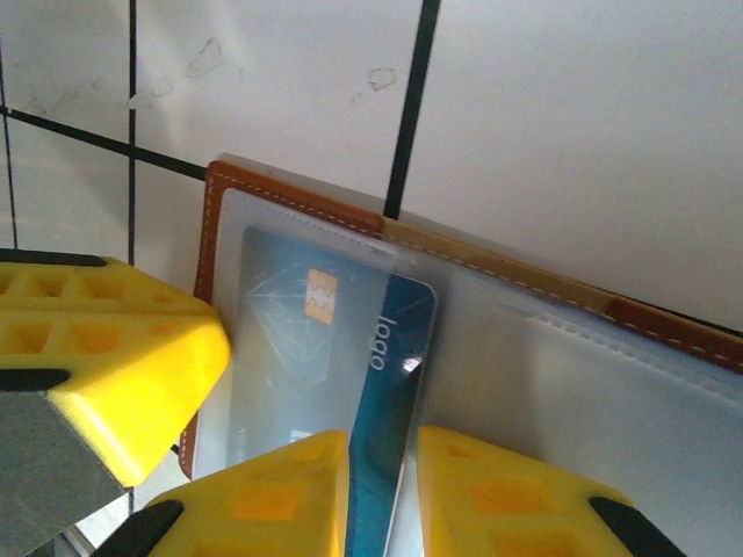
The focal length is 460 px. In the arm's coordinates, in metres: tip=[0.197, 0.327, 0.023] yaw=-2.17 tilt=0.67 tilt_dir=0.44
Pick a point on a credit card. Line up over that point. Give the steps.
Credit card: at (314, 348)
Going straight down, the gripper lands at: (391, 444)
Error right in the picture ≈ -0.021 m
Error up in the picture ≈ 0.018 m
Picture right, in the arm's axes = (cos(yaw), sin(yaw)) = (cos(-2.17), sin(-2.17)) = (-0.564, -0.826)
Picture up, in the arm's axes = (-sin(yaw), cos(yaw)) = (0.826, -0.564)
Move = error right · picture right + error up · picture up = -0.021 · (-0.564, -0.826) + 0.018 · (0.826, -0.564) = (0.027, 0.007) m
Goal = tip + move = (0.197, 0.327) + (0.027, 0.007) = (0.224, 0.334) m
Distance to move = √(0.027² + 0.007²) = 0.028 m
Already lined up (within 0.02 m)? 0.028 ≥ 0.02, so no
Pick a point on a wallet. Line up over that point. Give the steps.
Wallet: at (290, 192)
Going straight down, the gripper lands at: (391, 444)
Error right in the picture ≈ -0.029 m
Error up in the picture ≈ 0.054 m
Picture right, in the arm's axes = (cos(yaw), sin(yaw)) = (cos(-2.17), sin(-2.17)) = (-0.564, -0.826)
Picture up, in the arm's axes = (-sin(yaw), cos(yaw)) = (0.826, -0.564)
Move = error right · picture right + error up · picture up = -0.029 · (-0.564, -0.826) + 0.054 · (0.826, -0.564) = (0.061, -0.007) m
Goal = tip + move = (0.197, 0.327) + (0.061, -0.007) = (0.258, 0.320) m
Distance to move = √(0.061² + (-0.007)²) = 0.061 m
Already lined up (within 0.02 m)? 0.061 ≥ 0.02, so no
